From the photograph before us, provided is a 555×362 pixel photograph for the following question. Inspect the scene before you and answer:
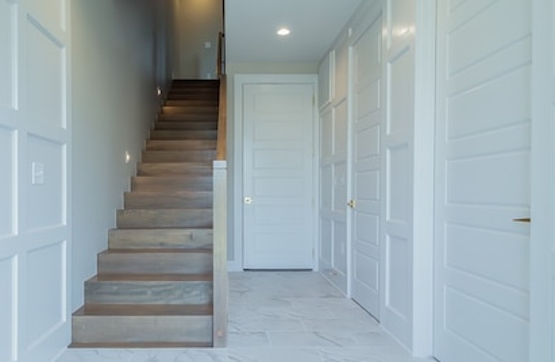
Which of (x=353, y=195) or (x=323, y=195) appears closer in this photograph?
(x=353, y=195)

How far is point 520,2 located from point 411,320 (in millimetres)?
1726

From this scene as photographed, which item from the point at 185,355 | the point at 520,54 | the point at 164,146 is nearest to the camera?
the point at 520,54

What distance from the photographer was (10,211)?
1.80m

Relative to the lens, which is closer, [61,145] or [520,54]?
[520,54]

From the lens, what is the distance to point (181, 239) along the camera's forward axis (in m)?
3.33

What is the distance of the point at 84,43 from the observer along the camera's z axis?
2804 millimetres

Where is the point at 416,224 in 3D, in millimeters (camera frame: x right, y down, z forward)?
(793, 259, 2490)

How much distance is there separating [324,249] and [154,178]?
6.92ft

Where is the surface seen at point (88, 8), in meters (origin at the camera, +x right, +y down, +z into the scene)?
(-1.38, -1.25, 2.88)

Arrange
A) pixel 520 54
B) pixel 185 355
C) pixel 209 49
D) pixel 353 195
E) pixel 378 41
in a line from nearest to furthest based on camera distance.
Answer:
pixel 520 54 < pixel 185 355 < pixel 378 41 < pixel 353 195 < pixel 209 49

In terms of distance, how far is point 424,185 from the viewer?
2.49 meters

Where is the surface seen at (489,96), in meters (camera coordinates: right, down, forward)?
(0.95, -0.38, 2.02)

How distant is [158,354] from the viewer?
2.38 m

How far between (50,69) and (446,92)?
2.24 meters

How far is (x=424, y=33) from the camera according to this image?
8.15 feet

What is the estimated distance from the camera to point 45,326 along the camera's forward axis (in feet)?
7.09

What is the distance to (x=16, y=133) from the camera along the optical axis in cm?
185

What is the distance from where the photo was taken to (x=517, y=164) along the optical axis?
183cm

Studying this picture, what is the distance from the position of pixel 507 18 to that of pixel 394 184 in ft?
3.81

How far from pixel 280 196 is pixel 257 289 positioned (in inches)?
54.7

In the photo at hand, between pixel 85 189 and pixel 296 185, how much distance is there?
284cm

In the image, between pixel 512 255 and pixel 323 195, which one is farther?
pixel 323 195
